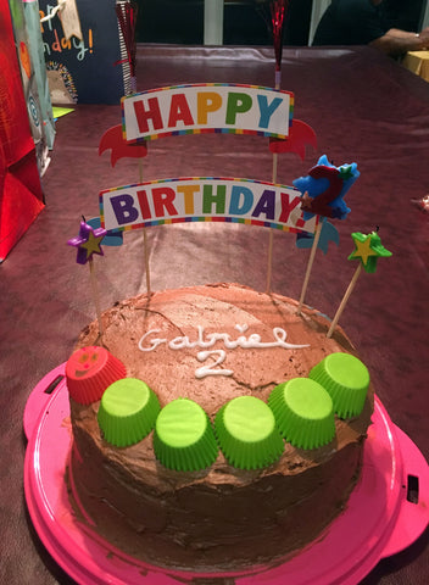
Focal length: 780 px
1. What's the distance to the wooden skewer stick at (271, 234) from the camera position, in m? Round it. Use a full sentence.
In camera coordinates, the wooden skewer stick at (271, 234) has a depth of 0.66 m.
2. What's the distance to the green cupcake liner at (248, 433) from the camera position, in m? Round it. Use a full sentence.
In camera coordinates, the green cupcake liner at (248, 433) has a depth of 0.54 m.
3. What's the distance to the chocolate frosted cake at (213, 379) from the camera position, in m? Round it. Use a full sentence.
In camera coordinates, the chocolate frosted cake at (213, 379) has a depth of 0.59 m.
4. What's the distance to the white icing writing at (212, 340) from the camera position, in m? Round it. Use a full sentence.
In camera coordinates, the white icing writing at (212, 340) has a depth of 0.62 m.
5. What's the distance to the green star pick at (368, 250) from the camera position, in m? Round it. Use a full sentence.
In camera coordinates, the green star pick at (368, 250) has a depth of 0.57 m.
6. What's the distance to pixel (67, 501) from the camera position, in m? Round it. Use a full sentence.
In camera coordinates, pixel (67, 501) has a depth of 0.62 m.
